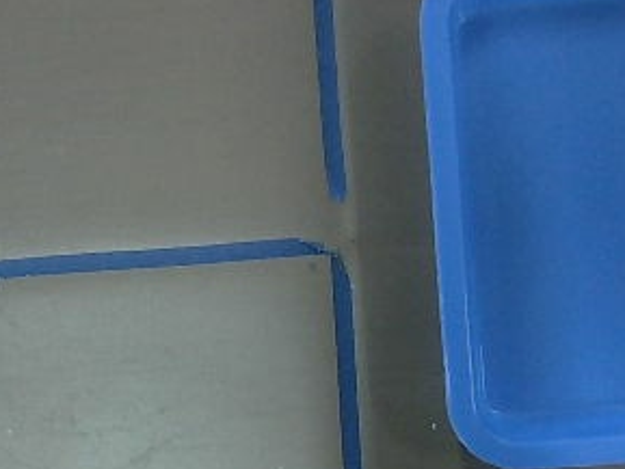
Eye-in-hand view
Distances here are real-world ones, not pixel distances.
How long would a straight line from the spot at pixel 208,117 to the spot at pixel 457,245 be? Tell me briefly.
Looks like 0.146 m.
What is the depth value of the spot at pixel 416,260? Tell me briefly.
Maybe 0.542 m.
How long would a straight line from the spot at pixel 567,128 to the spot at pixel 409,310 be? Answer in a sentence.
The distance is about 0.124 m.
Estimate the distance that separates the spot at pixel 424,344 and the spot at pixel 416,260. Tell me briefly.
Roughly 0.045 m.
For this image, is the spot at pixel 567,128 less than 0.42 m away from the camera?
nope
